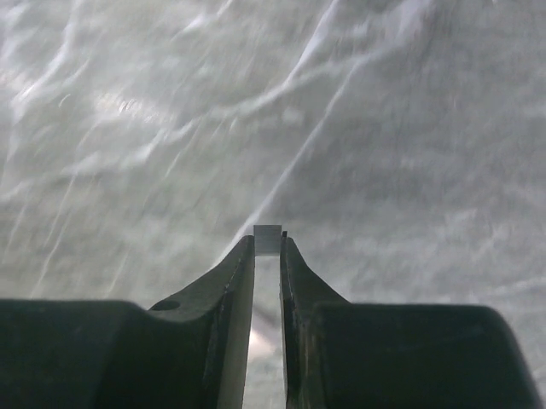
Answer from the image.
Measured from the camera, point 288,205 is 16 cm away.
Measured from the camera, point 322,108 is 14 cm away.
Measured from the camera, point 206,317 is 6 cm away.
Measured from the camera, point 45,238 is 17 cm away.
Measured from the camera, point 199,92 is 13 cm away.
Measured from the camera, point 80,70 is 13 cm away.
